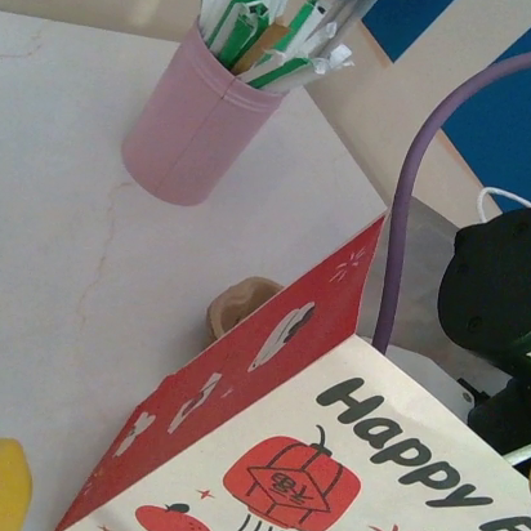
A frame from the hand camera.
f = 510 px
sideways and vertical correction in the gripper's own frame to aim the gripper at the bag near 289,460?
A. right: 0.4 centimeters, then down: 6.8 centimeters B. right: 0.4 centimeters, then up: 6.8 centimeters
A.
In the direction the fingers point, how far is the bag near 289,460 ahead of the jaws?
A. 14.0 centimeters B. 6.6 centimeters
B.
